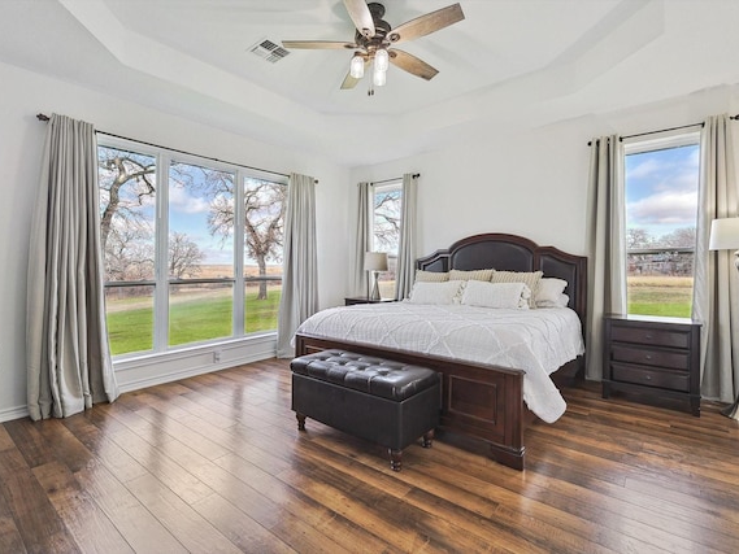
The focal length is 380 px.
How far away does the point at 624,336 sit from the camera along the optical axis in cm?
339

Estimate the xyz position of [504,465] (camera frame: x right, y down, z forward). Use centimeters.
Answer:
(83, 115, 231)

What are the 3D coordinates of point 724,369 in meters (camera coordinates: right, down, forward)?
(3.08, 0.80, 3.28)

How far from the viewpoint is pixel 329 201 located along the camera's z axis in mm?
5806

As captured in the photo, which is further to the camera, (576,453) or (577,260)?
(577,260)

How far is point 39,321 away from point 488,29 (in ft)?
14.1

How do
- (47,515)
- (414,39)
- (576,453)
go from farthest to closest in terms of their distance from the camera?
(414,39) > (576,453) > (47,515)

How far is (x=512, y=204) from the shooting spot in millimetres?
4579

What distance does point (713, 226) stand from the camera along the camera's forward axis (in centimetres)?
315

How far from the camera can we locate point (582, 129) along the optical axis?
4106 mm

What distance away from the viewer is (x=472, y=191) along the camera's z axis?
193 inches

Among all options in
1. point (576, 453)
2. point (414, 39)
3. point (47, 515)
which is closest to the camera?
point (47, 515)

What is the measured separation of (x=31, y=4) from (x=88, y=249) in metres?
1.80

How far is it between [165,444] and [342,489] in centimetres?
136

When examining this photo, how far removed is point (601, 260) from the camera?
3879 millimetres

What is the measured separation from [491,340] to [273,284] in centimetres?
352

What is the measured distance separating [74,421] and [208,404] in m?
0.97

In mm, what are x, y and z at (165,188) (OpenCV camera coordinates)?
(-2197, -951, 4044)

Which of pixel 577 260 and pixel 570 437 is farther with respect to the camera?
pixel 577 260

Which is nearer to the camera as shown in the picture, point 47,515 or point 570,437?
point 47,515

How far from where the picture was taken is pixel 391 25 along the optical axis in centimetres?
303

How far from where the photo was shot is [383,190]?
591cm

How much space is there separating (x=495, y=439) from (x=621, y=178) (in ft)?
10.3
